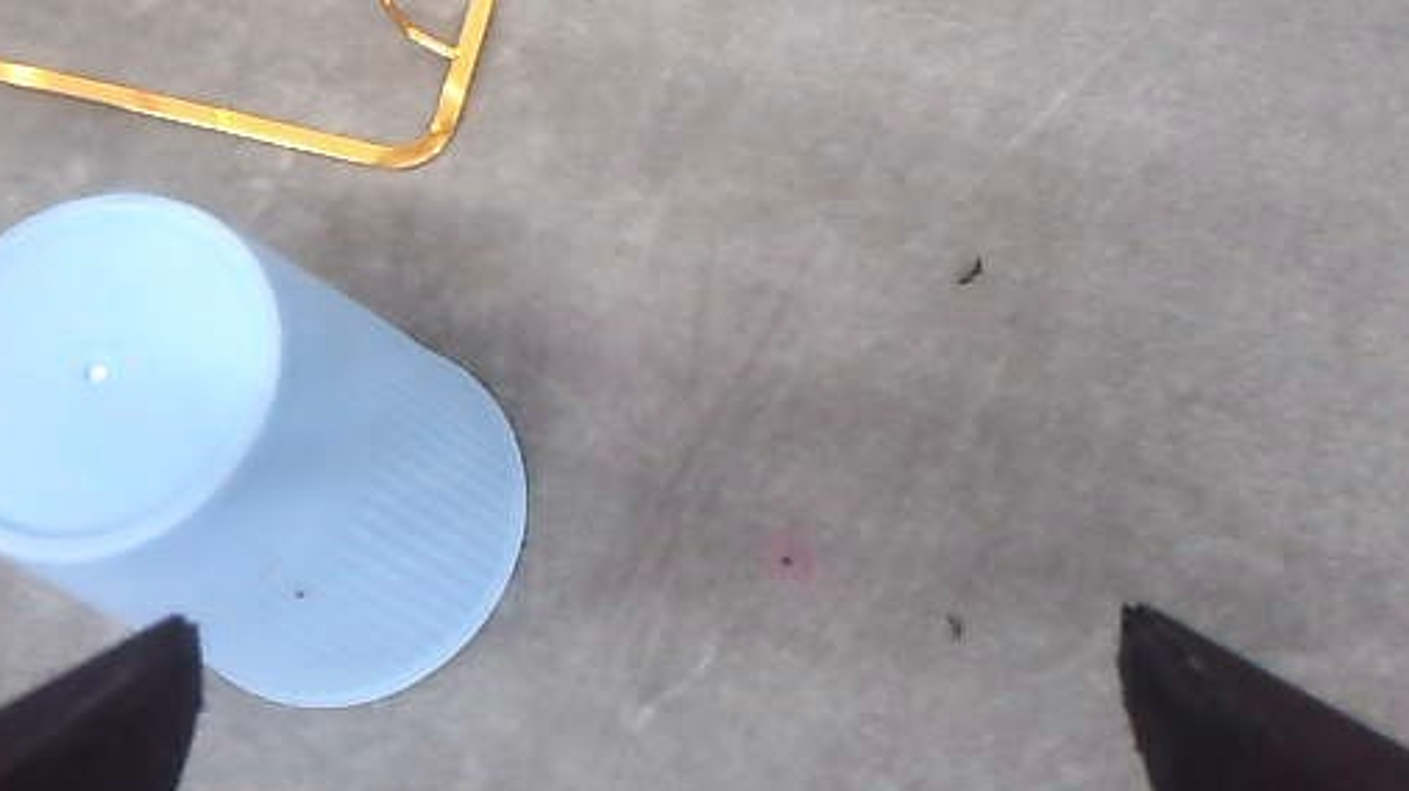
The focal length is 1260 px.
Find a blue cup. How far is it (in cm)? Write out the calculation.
Location: (157, 419)
Opposite edges: (123, 618), (317, 280)
Size in pixels = √((317 - 123)² + (618 - 280)²) = 390 px
Real size ≈ 6.0 cm
Distance from the camera = focal length × real size / size in pixels = 1260 × 6.0 / 390 = 19.4 cm
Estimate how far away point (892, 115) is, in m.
0.305
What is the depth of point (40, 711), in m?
0.099
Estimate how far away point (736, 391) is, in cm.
28.7
